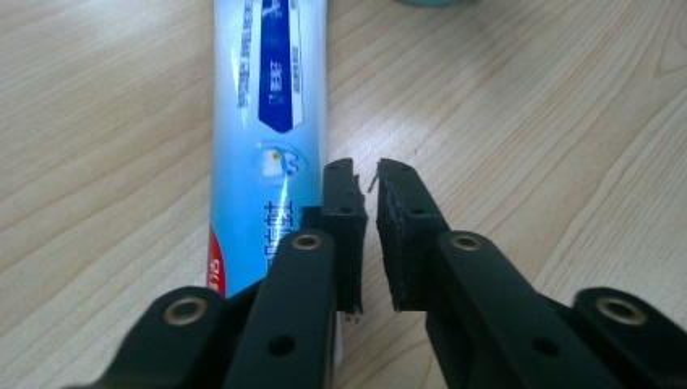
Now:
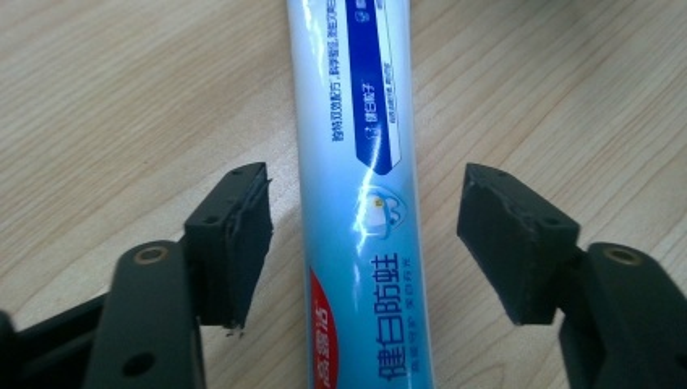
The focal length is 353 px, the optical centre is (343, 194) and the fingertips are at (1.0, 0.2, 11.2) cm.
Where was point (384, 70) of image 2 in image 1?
[292, 52]
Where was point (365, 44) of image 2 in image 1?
[276, 33]
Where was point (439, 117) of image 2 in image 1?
[360, 106]
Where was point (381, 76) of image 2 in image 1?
[289, 57]
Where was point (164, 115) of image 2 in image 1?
[92, 109]
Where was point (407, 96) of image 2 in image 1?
[316, 74]
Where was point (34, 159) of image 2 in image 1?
out of view
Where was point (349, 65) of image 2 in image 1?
[259, 48]
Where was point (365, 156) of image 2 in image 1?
[267, 118]
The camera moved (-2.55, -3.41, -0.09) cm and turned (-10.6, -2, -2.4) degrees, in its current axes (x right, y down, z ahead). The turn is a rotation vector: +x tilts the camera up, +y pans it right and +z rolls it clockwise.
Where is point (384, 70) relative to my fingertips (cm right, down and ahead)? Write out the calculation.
Same point in image 1: (292, 52)
Lens distortion: small
Without the rotation = (292, 52) rotated by (10.6, 2, 2.4) degrees = (308, -32)
Parallax in y = -32 - 70 = -102 px
Pixels from centre = -32 - 194 = -226 px
Depth = (focal length * move down - pixels from centre * move ahead) / parallax = (353 * (-3.41) - (-226) * (-0.09)) / (-102) = (-1203.73 - 20.34) / (-102) = -1224.07 / (-102) = 12.0 cm
Right of the camera = (x - centre x) * depth / focal length = (384 - 343) * 12.0 / 353 = 1.4 cm
Down from the camera = (y - centre y) * depth / focal length = (70 - 194) * 12.0 / 353 = -4.2 cm
Offset = (right, down, depth) - fingertips = (1.4, -4.2, 12.0) - (1.0, 0.2, 11.2) = (0.4, -4.4, 0.8) cm
Between the fingers? no
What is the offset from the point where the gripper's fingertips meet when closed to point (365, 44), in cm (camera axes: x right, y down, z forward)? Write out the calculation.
Same point in image 1: (276, 33)
Lens distortion: small
Without the rotation = (276, 33) rotated by (10.6, 2, 2.4) degrees = (291, -56)
Parallax in y = -56 - 44 = -100 px
Pixels from centre = -56 - 194 = -250 px
Depth = (focal length * move down - pixels from centre * move ahead) / parallax = (353 * (-3.41) - (-250) * (-0.09)) / (-100) = (-1203.73 - 22.5) / (-100) = -1226.23 / (-100) = 12.3 cm
Right of the camera = (x - centre x) * depth / focal length = (365 - 343) * 12.3 / 353 = 0.8 cm
Down from the camera = (y - centre y) * depth / focal length = (44 - 194) * 12.3 / 353 = -5.2 cm
Offset = (right, down, depth) - fingertips = (0.8, -5.2, 12.3) - (1.0, 0.2, 11.2) = (-0.2, -5.4, 1.1) cm
Between the fingers? no
